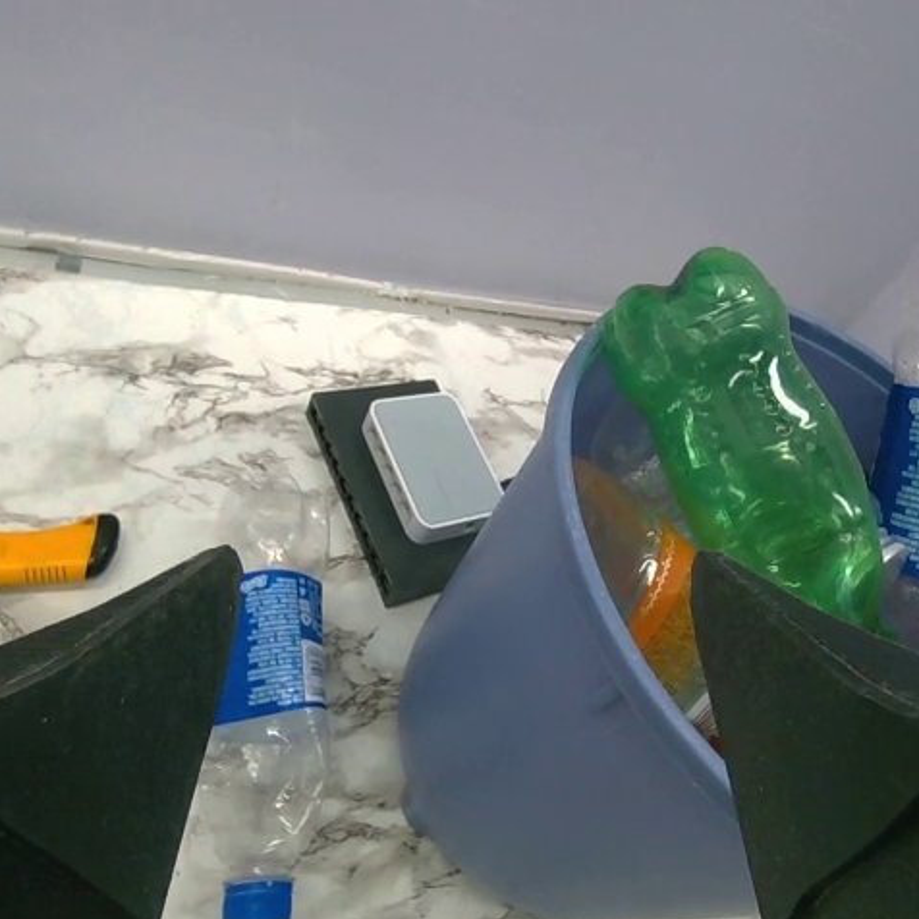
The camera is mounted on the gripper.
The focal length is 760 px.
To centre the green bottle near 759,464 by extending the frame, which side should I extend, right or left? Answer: right
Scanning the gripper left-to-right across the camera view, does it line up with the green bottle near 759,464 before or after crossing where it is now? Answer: after
